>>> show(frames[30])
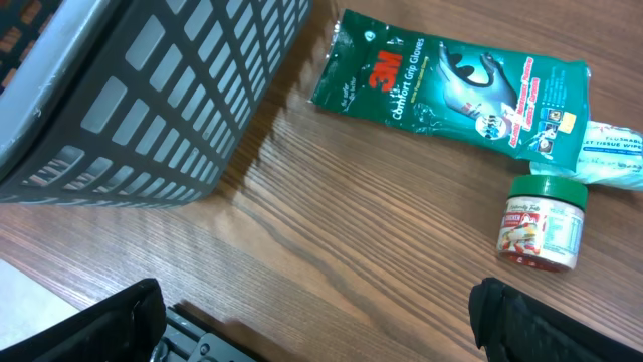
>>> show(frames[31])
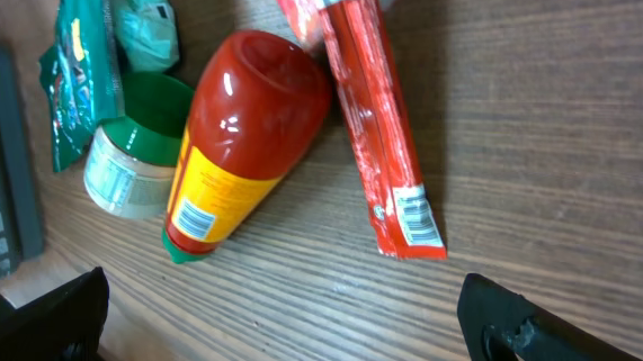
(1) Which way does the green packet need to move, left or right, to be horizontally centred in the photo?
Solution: Right.
